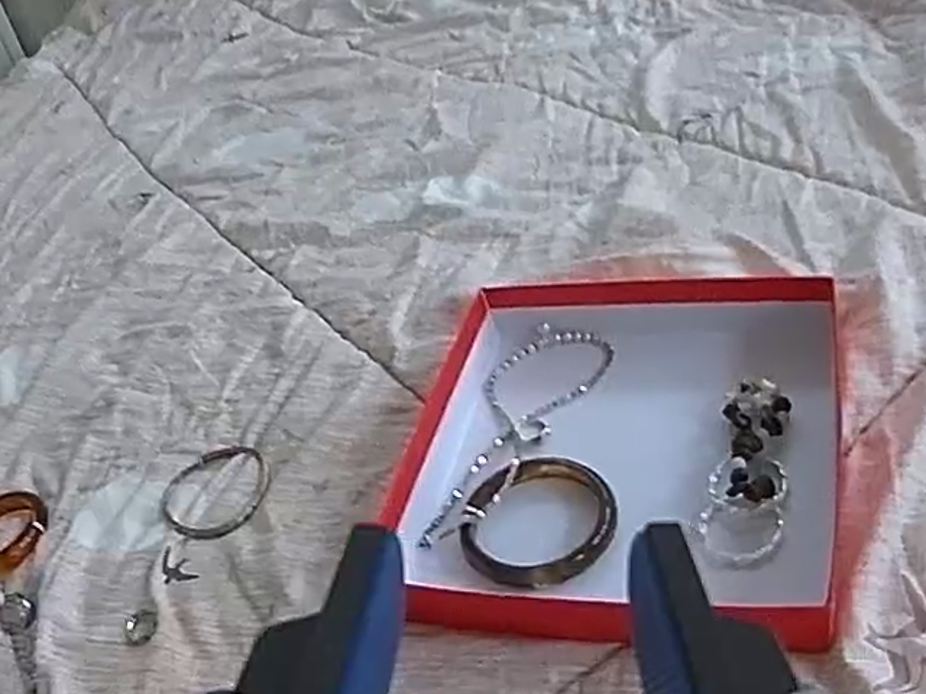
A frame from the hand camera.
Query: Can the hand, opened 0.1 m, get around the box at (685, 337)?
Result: Nope
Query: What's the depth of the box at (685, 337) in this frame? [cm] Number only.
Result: 49.9
